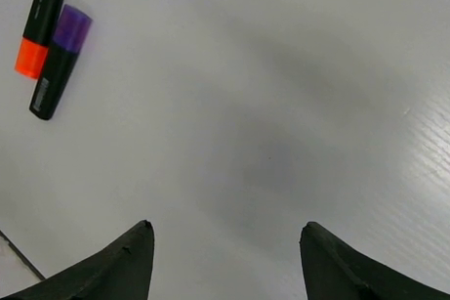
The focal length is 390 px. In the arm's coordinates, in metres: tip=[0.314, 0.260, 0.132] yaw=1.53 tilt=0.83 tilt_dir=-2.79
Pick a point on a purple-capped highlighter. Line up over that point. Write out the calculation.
Purple-capped highlighter: pixel (74, 22)
Where the gripper would land: (305, 183)
Offset right in the picture ~ -0.197 m
Offset up in the picture ~ 0.132 m
Picture right, in the arm's axes = (cos(yaw), sin(yaw)) = (cos(1.53), sin(1.53)) = (0.041, 0.999)
Picture up, in the arm's axes = (-sin(yaw), cos(yaw)) = (-0.999, 0.041)
Move = offset right * picture right + offset up * picture up = -0.197 * (0.041, 0.999) + 0.132 * (-0.999, 0.041) = (-0.140, -0.191) m
Goal = tip + move = (0.314, 0.260) + (-0.140, -0.191) = (0.174, 0.069) m
Distance to move = sqrt((-0.140)**2 + (-0.191)**2) = 0.237 m
Already lined up (within 0.02 m)? 0.237 >= 0.02, so no
